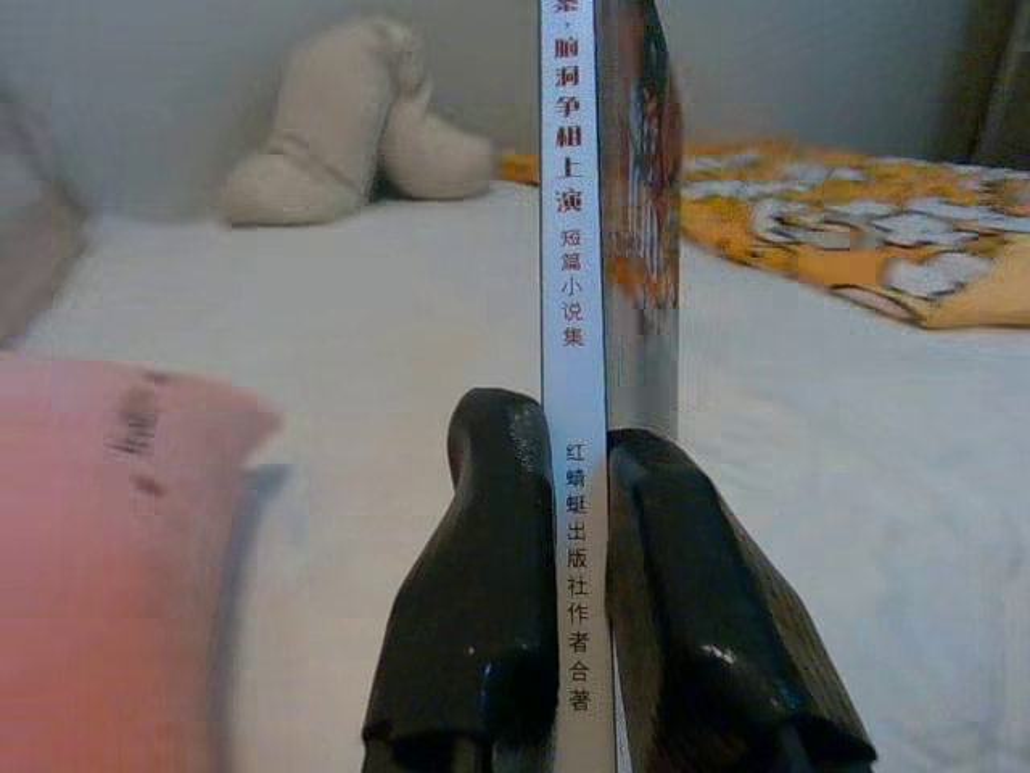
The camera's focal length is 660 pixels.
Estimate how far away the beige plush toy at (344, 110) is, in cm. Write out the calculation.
Real span: about 26.9 cm
Endpoints: (331, 30), (361, 205)
Span in pixels = sqrt((361 - 331)^2 + (205 - 30)^2) = 178 px
Depth = focal length * real span / span in pixels = 660 * 26.9 / 178 = 99.7 cm
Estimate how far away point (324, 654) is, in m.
0.305
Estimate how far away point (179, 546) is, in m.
0.239
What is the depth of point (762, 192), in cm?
110.3
